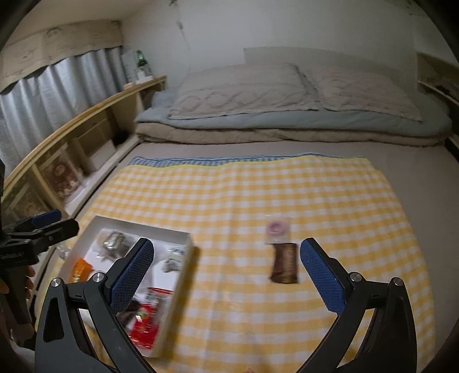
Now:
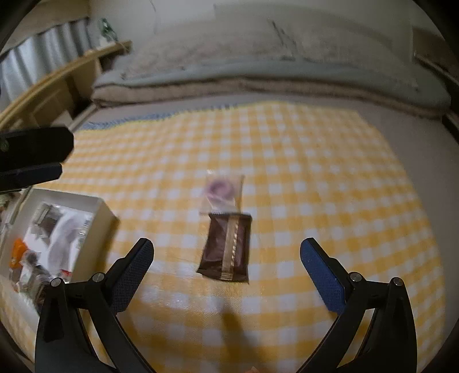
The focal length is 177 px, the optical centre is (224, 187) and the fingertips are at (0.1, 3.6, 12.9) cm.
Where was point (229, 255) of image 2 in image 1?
[286, 268]
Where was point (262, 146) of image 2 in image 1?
[299, 195]
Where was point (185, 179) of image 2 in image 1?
[250, 220]
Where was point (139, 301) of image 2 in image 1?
[230, 302]
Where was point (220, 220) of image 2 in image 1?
[279, 247]
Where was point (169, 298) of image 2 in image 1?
[252, 297]
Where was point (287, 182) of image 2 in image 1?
[317, 221]
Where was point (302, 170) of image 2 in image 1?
[327, 213]
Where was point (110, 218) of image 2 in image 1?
[191, 248]
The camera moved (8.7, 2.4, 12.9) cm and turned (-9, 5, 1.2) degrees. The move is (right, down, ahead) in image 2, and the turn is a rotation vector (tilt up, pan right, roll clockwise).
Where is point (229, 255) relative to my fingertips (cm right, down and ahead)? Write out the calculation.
In image 1: (286, 268)
Lens distortion: too large to triangulate
Depth ≈ 18.5 cm
Right of the camera ≈ 0.5 cm
Down from the camera ≈ 7.4 cm
Offset = (right, down, depth) - fingertips = (0.5, 7.4, 18.5) - (0.1, 3.6, 12.9) = (0.4, 3.8, 5.6) cm
Between the fingers? no
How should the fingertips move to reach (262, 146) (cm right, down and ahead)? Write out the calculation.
In image 1: (299, 195)
Lens distortion: too large to triangulate
Depth ≈ 30.9 cm
Right of the camera ≈ 6.7 cm
Down from the camera ≈ -7.5 cm
Offset = (right, down, depth) - fingertips = (6.7, -7.5, 30.9) - (0.1, 3.6, 12.9) = (6.6, -11.1, 18.0) cm
Between the fingers? no
